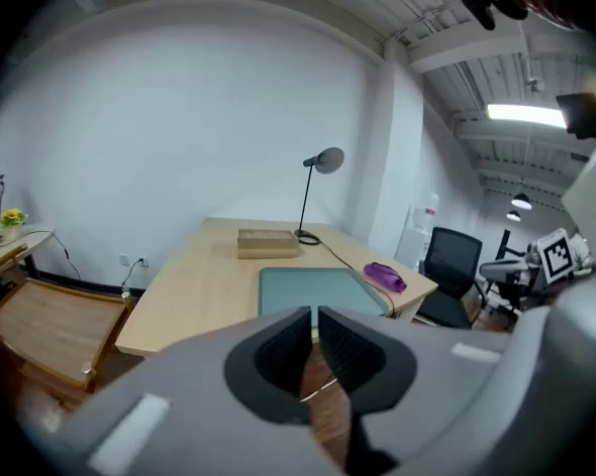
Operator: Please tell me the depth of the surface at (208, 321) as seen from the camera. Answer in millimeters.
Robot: roughly 249 mm
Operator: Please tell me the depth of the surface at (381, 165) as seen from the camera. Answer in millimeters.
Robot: roughly 1066 mm
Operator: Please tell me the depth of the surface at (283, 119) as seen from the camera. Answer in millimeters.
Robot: roughly 869 mm
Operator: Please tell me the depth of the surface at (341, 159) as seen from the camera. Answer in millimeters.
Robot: roughly 622 mm
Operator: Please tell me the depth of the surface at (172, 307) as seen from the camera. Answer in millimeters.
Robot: roughly 248 mm
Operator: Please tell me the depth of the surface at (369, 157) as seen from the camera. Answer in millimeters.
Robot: roughly 1171 mm
